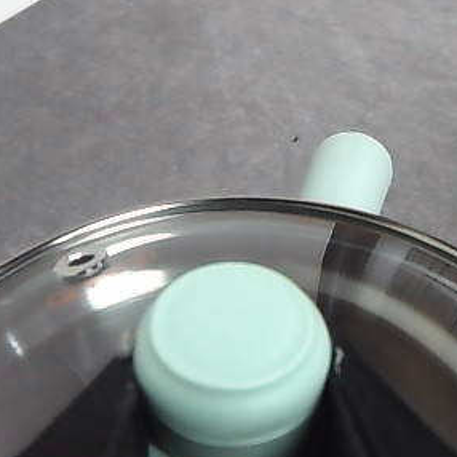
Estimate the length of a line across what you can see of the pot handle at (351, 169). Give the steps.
Real size ≈ 3.1 cm
Edges: (310, 161), (391, 178)
Size in pixels = √((391 − 310)² + (178 − 161)²) = 83 px
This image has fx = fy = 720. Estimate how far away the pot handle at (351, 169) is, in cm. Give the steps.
Depth = focal length × real size ÷ size in pixels = 720 × 3.1 ÷ 83 = 26.9 cm
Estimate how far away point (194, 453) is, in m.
0.11
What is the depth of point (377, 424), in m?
0.09
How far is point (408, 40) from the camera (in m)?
0.57
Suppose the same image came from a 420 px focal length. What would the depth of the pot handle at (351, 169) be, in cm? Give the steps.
Depth = focal length × real size ÷ size in pixels = 420 × 3.1 ÷ 83 = 15.7 cm
